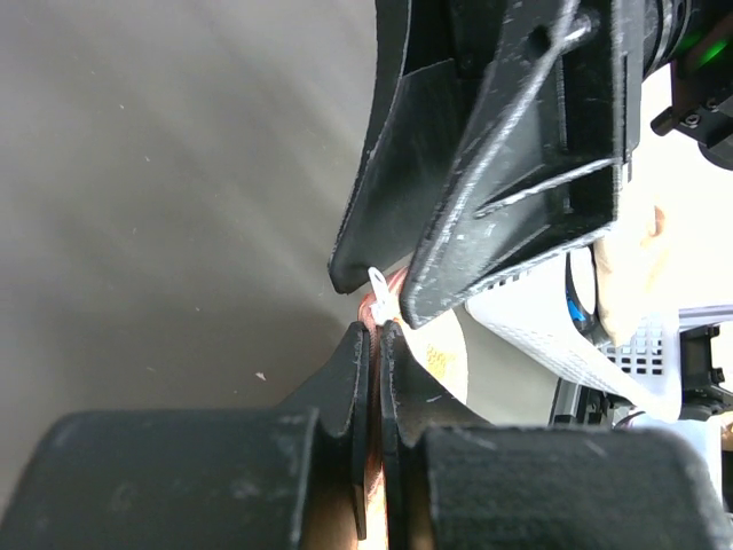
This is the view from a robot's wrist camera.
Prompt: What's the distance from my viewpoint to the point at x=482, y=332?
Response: about 405 millimeters

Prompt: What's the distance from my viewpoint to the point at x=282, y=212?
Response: about 280 millimeters

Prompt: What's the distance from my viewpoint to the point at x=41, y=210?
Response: about 194 millimeters

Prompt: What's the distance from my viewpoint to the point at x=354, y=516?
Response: about 70 millimeters

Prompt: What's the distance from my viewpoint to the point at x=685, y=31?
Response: about 169 millimeters

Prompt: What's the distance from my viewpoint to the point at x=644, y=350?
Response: about 469 millimeters

